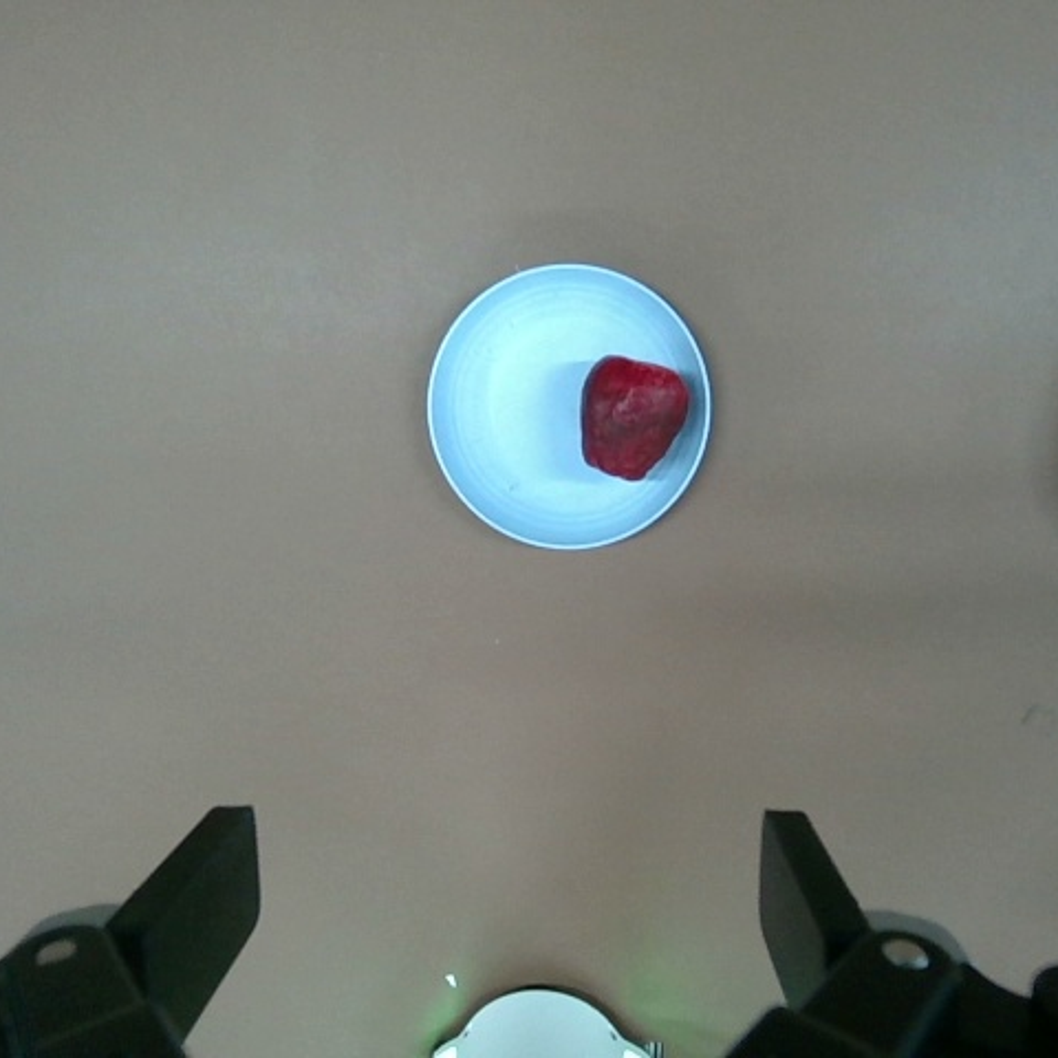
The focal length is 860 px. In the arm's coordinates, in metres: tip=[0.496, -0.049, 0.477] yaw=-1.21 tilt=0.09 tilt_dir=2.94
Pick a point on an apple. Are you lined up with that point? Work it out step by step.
Apple: pixel (635, 415)
Spot straight below the gripper: (579, 518)
Error right in the picture: about 0.040 m
Error up in the picture: about 0.075 m
Picture right, in the arm's axes = (cos(yaw), sin(yaw)) = (cos(-1.21), sin(-1.21)) = (0.353, -0.936)
Picture up, in the arm's axes = (-sin(yaw), cos(yaw)) = (0.936, 0.353)
Move = error right * picture right + error up * picture up = 0.040 * (0.353, -0.936) + 0.075 * (0.936, 0.353) = (0.084, -0.011) m
Goal = tip + move = (0.496, -0.049) + (0.084, -0.011) = (0.580, -0.060) m
Length of the move = sqrt(0.084^2 + (-0.011)^2) = 0.085 m
Lined up (within 0.02 m)? 0.085 >= 0.02, so no
